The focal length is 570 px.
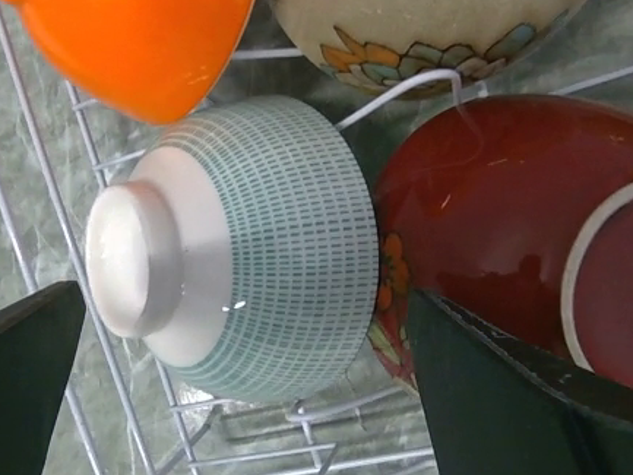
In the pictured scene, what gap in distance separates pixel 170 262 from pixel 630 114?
13.5cm

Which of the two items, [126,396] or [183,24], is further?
[126,396]

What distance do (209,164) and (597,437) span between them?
4.94 inches

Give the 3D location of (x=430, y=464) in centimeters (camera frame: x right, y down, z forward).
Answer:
(5.4, 10.8, 28.0)

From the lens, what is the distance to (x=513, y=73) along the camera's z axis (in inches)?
9.65

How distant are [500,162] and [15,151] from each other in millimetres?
248

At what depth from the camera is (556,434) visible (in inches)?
3.02

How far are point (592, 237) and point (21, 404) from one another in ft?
0.43

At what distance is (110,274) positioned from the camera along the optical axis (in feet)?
0.57

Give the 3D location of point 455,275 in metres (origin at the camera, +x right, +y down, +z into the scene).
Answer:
(0.036, 0.010, 0.154)

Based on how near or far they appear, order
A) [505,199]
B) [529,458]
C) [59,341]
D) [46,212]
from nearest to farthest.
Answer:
1. [529,458]
2. [59,341]
3. [505,199]
4. [46,212]

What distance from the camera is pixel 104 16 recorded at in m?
0.16

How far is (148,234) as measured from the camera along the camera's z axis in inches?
6.44

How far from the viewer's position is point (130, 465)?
309 millimetres

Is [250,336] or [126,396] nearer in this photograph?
[250,336]

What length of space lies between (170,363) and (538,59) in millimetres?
190

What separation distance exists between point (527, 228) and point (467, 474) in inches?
2.51

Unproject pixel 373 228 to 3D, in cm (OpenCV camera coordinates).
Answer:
(1.7, -0.3, 17.2)

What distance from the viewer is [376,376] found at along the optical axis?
27.7cm

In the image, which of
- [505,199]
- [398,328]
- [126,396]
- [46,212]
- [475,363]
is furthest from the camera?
[46,212]

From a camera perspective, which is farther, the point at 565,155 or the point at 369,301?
the point at 369,301

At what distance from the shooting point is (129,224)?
16.7 cm

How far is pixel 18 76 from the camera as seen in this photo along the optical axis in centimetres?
22.7
